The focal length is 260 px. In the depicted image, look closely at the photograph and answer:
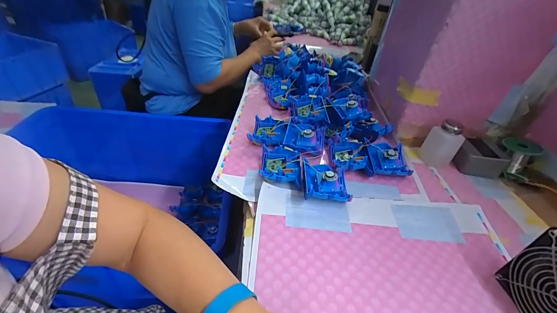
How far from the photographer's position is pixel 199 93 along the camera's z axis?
863 mm

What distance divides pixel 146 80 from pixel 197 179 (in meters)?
0.391

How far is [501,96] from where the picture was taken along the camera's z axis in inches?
22.21

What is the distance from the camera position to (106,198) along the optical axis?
0.261 m

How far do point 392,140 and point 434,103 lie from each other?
0.393 ft

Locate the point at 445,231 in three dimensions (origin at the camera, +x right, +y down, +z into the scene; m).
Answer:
(0.285, 0.128, 0.442)

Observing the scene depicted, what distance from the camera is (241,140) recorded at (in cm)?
59.1

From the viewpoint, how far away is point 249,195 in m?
0.463

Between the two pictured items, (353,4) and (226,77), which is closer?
(226,77)

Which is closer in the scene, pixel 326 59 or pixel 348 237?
pixel 348 237

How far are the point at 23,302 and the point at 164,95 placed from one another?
2.678ft

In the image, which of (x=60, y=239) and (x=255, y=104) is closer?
(x=60, y=239)

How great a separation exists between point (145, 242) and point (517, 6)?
2.213ft

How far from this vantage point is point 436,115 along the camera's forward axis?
0.596 meters

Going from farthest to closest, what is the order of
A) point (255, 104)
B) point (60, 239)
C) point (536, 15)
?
point (255, 104)
point (536, 15)
point (60, 239)

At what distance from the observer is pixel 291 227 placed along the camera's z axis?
0.416 m

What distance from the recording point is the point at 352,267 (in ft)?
1.229

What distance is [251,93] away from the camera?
2.574 ft

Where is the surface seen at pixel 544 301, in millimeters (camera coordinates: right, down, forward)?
(330, 179, 321)

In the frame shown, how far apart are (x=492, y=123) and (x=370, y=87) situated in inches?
12.52

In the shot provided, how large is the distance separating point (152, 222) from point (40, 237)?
10.0 cm

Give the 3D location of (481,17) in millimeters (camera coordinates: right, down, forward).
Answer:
(358, -247, 459)

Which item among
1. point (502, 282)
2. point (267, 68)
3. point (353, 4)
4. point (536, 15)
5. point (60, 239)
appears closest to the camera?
point (60, 239)
